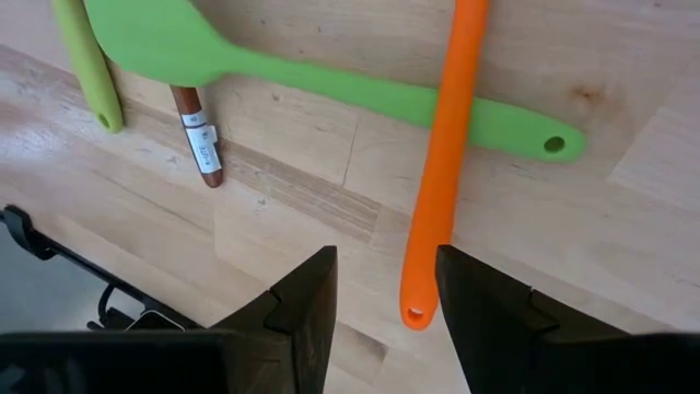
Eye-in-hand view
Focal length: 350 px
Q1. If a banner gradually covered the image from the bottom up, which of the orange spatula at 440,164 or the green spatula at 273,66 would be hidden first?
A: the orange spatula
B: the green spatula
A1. A

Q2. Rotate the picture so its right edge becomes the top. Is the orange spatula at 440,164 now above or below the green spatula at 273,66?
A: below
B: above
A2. B

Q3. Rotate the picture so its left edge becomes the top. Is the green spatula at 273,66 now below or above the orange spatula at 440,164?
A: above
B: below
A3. A

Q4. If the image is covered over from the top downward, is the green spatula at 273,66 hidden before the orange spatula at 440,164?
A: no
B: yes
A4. B

